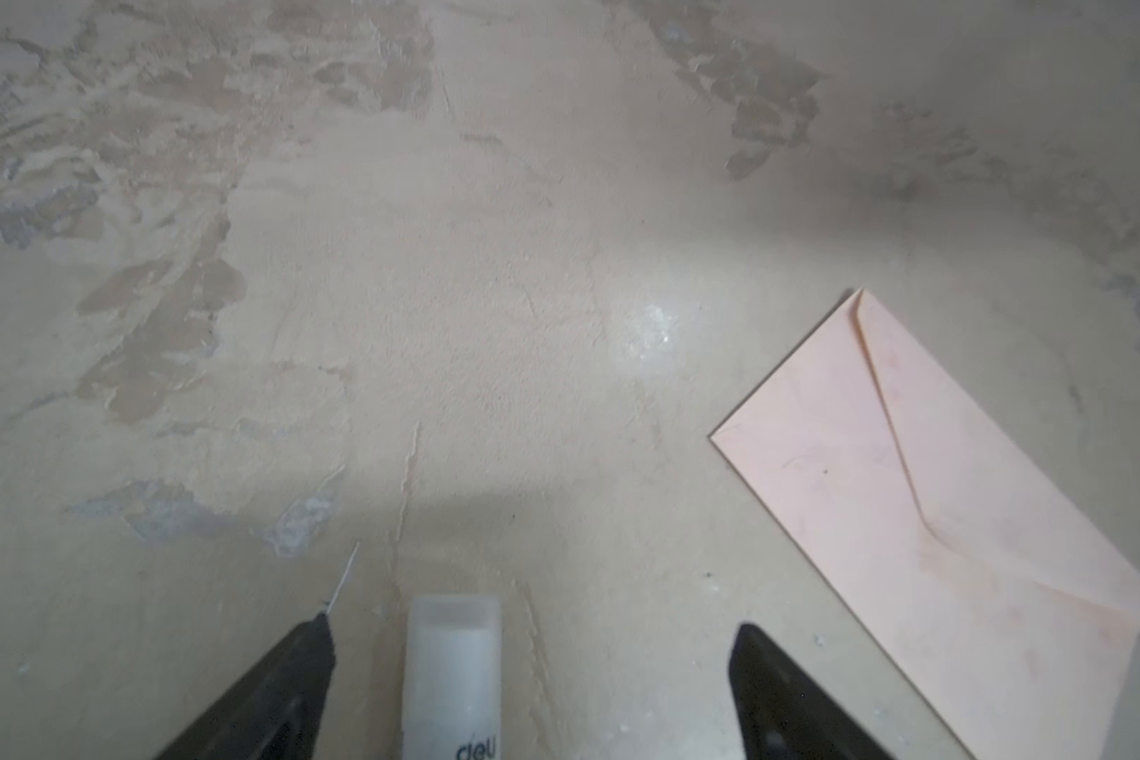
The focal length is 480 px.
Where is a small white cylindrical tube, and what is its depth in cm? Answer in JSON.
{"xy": [452, 667], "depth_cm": 12.2}
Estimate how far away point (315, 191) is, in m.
0.186
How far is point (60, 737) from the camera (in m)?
0.116
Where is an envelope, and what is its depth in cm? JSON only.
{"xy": [981, 579], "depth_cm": 18.1}
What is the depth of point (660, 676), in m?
0.148
